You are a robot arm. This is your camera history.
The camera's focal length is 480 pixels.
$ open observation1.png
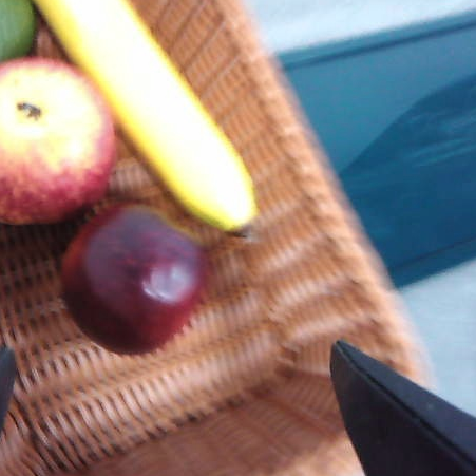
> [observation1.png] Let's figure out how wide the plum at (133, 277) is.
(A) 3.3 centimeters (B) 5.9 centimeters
(B)
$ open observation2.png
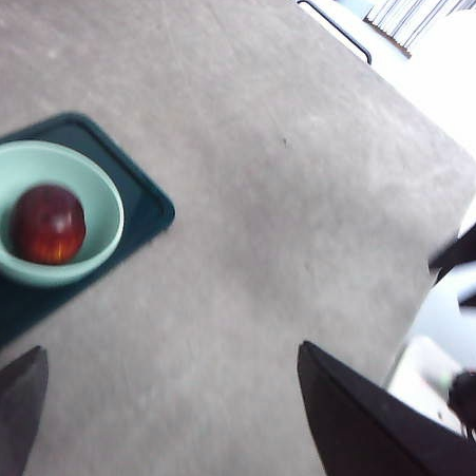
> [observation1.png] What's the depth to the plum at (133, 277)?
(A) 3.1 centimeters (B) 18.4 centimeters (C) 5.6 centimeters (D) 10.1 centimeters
(B)
